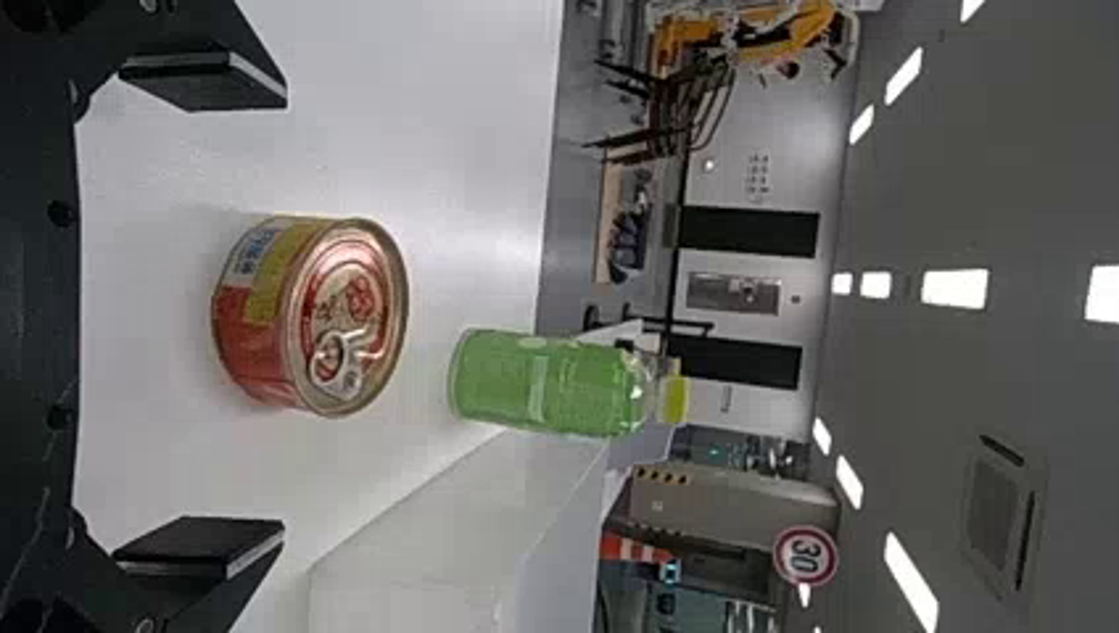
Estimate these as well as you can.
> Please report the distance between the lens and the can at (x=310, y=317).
~7.7 in
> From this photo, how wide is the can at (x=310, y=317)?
~2.9 in
